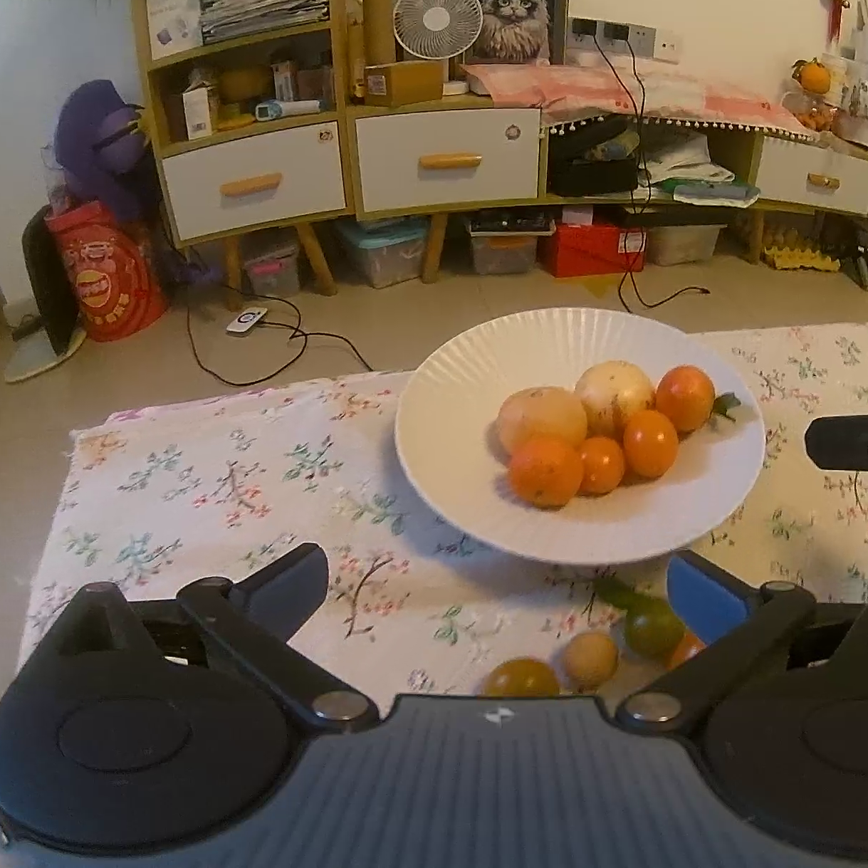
The flowered cloth at <176, 493>, compared to the orange fruit at <543, 471>, appears on the left side in the image.
The displacement taking the flowered cloth at <176, 493> to the yellow fruit at <543, 409>, expressed in the camera's left/right, up/down and forward/back, is 22.8 centimeters to the right, 5.1 centimeters up and 0.1 centimeters back.
The flowered cloth at <176, 493>, when compared with the white plate at <448, 451> in the photo, sits on the left.
